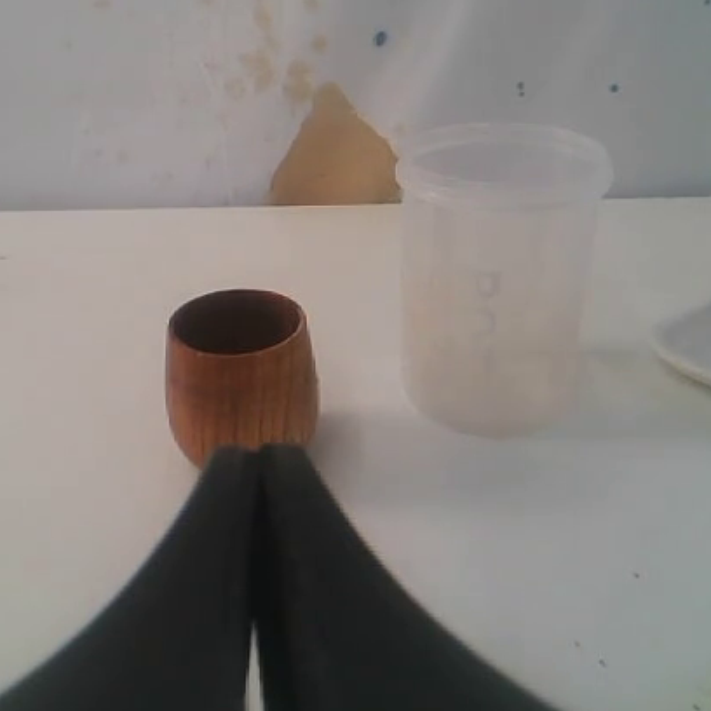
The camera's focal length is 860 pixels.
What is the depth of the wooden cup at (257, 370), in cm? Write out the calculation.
Actual size ≈ 6.9 cm
Endpoints: (166, 387), (313, 360)
Apparent size = sqrt((313 - 166)^2 + (387 - 360)^2) = 149 px
Distance from the camera = focal length * actual size / apparent size = 860 * 6.9 / 149 = 39.8 cm
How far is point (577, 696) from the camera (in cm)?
30.7
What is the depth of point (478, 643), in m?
0.33
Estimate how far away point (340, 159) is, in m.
0.76
